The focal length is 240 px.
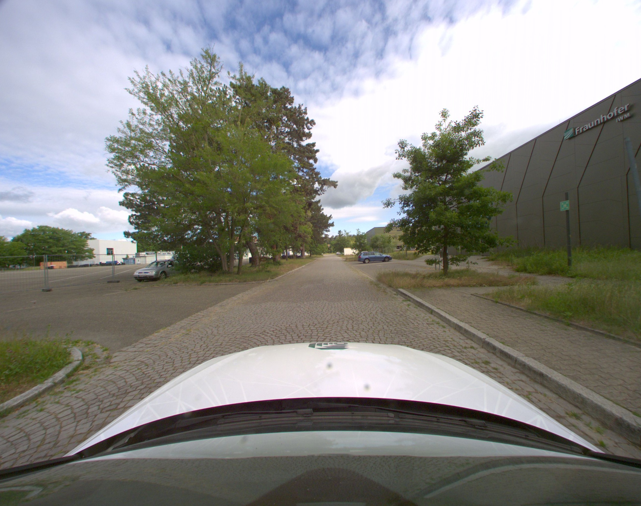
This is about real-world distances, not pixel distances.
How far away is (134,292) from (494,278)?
622 inches

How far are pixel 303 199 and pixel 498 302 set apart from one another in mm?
10560

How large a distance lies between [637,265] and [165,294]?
18582mm

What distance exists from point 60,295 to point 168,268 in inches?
203

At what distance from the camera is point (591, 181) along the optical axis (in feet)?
52.0

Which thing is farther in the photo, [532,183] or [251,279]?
[532,183]

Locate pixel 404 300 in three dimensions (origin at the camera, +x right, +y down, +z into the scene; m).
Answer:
(2.45, 1.48, 7.35)

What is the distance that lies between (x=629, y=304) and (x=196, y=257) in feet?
57.4

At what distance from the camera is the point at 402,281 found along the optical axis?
939cm

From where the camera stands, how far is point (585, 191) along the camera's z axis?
641 inches

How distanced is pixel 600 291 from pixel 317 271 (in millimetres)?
16714

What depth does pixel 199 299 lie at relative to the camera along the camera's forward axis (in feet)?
29.4

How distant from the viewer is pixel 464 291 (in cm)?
732

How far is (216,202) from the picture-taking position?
13317 millimetres

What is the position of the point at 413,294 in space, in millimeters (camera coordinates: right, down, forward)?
(2752, 1327, 7477)

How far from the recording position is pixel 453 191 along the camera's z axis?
10064 mm

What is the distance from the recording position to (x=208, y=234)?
1935cm

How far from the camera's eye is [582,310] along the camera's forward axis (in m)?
4.29

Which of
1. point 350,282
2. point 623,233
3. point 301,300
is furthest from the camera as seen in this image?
point 623,233

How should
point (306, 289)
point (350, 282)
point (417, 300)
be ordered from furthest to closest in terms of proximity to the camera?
point (350, 282) > point (306, 289) > point (417, 300)

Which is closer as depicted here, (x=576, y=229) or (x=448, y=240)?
(x=448, y=240)

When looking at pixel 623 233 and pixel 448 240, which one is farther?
pixel 623 233

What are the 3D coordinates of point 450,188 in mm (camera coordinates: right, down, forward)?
(5326, -2632, 10135)
